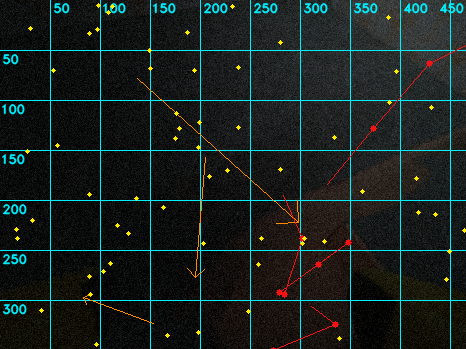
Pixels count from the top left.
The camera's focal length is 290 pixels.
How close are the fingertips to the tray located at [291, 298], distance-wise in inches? approximately 7.6 inches
